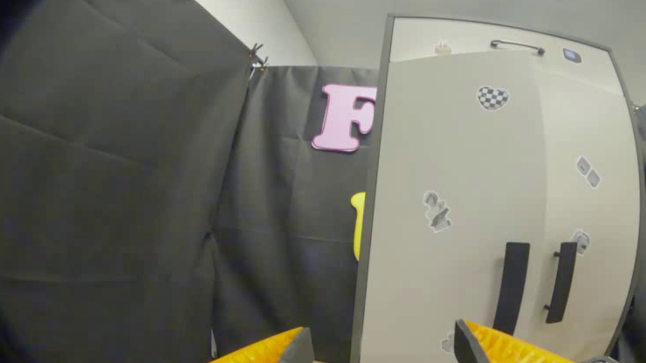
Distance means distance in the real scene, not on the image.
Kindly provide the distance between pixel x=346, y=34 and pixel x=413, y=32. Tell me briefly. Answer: Pixel x=346, y=34 and pixel x=413, y=32 are 87 in apart.
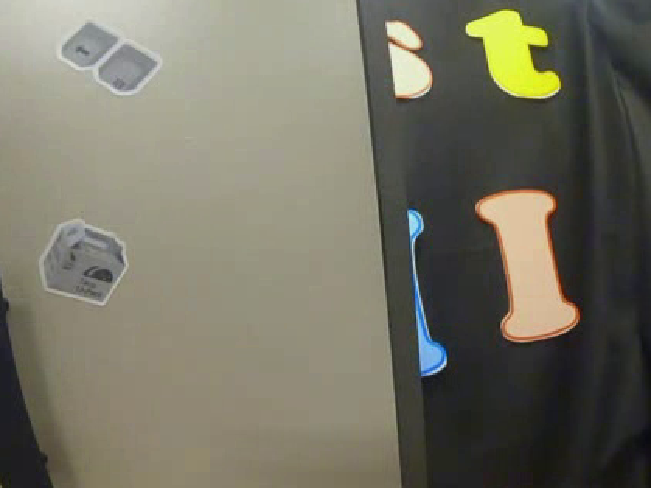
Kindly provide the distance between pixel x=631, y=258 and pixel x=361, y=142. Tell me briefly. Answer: Pixel x=631, y=258 and pixel x=361, y=142 are 33 in apart.
